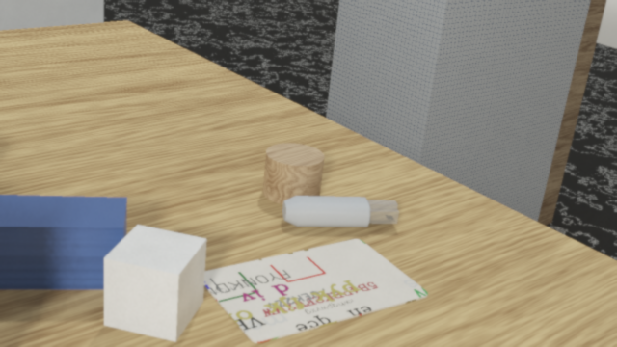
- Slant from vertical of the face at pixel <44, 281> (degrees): 0
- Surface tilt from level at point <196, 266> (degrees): 90
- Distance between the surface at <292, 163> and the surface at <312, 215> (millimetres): 33
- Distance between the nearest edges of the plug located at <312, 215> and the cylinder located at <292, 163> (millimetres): 10
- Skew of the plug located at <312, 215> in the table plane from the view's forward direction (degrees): 78
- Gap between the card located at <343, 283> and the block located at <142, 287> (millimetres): 5
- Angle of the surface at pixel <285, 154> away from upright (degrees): 90
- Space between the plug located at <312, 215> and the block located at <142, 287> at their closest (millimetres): 78
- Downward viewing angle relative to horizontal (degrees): 23
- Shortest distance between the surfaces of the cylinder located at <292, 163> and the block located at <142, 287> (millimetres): 101
